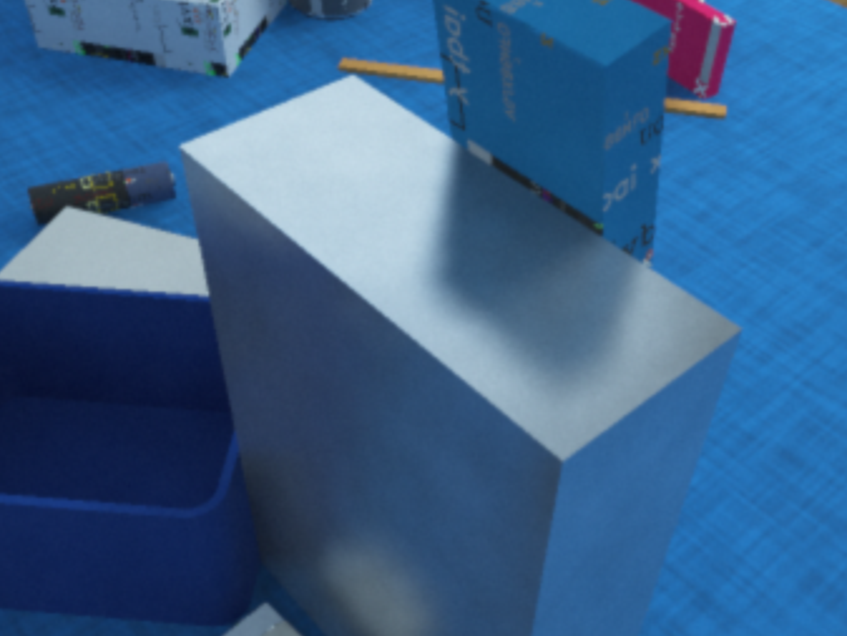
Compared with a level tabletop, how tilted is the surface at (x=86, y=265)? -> 0 deg.
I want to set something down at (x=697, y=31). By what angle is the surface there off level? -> 89 deg.
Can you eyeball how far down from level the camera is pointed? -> 43 deg.
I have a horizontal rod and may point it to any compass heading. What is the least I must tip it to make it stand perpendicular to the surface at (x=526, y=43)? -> 10 deg.
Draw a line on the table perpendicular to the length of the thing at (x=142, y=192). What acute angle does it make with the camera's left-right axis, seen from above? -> 69 deg.
